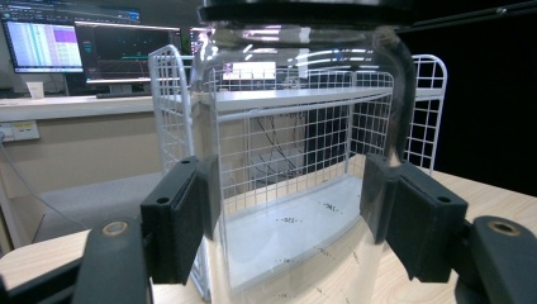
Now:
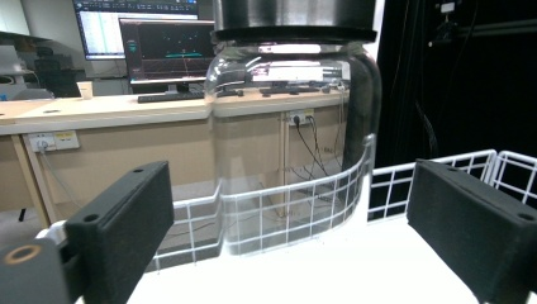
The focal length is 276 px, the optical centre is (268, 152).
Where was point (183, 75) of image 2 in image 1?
[138, 76]
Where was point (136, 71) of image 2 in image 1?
[91, 71]
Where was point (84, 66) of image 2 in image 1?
[11, 81]
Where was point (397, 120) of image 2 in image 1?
hidden
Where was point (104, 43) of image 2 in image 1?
[37, 56]
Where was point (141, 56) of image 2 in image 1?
[96, 57]
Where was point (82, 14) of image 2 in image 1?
[11, 25]
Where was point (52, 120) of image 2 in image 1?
[11, 111]
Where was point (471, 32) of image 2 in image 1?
hidden
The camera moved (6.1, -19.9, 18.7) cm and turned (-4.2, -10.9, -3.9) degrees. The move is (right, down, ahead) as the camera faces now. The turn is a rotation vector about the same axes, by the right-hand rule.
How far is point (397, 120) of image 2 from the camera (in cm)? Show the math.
Same point in image 1: hidden, so can't triangulate
Estimated depth ≈ 122.9 cm
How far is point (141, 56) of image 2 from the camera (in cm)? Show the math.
Same point in image 1: (96, 57)
Lens distortion: small
With the camera's turn undone = (96, 57) rotated by (4.2, 10.9, 3.9) degrees = (165, 34)
Shift in x = 165 - 141 = 24 px
Pixels from centre = 165 - 268 = -103 px
Depth = (focal length × move right - pixels from centre × move ahead) / shift = (276 × 6.1 - (-103) × 18.7) / 24 = (1683.6 - (-1926.1)) / 24 = 3609.7 / 24 = 150.4 cm
